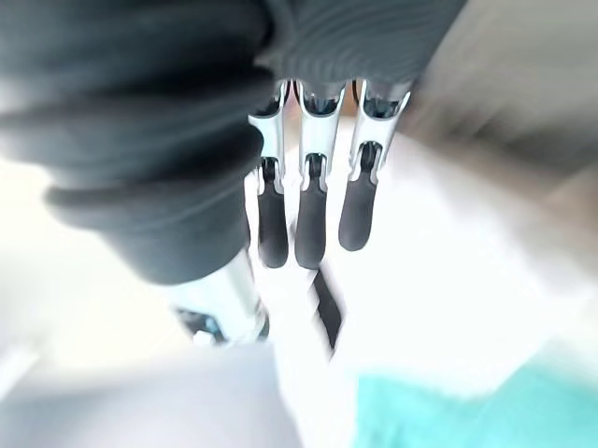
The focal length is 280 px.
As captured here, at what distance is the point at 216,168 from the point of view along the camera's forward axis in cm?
6.5

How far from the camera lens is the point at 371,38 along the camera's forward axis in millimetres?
63

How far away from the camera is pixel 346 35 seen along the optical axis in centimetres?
6.1

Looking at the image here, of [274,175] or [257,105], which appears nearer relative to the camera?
[257,105]

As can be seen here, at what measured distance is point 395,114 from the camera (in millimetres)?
107

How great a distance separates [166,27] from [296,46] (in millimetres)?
29

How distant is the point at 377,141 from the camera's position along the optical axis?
11.6 centimetres

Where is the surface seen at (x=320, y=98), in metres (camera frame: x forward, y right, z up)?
(0.108, 0.011, 0.052)

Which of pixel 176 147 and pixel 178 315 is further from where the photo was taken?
pixel 178 315

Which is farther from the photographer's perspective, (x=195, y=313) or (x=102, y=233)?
(x=195, y=313)

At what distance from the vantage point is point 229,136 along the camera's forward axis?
0.209 ft

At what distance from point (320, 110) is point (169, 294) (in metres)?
0.094

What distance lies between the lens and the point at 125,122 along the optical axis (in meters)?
0.050

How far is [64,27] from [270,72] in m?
0.036

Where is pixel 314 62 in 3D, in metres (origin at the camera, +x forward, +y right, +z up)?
(0.067, 0.005, 0.041)

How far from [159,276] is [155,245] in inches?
0.62

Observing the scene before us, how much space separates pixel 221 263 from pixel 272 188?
5.2 cm

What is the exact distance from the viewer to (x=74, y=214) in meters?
0.064

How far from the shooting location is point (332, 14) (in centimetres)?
5.5

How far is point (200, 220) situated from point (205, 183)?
0.013m

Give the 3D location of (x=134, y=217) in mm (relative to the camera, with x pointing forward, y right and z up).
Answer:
(66, -37, 4)
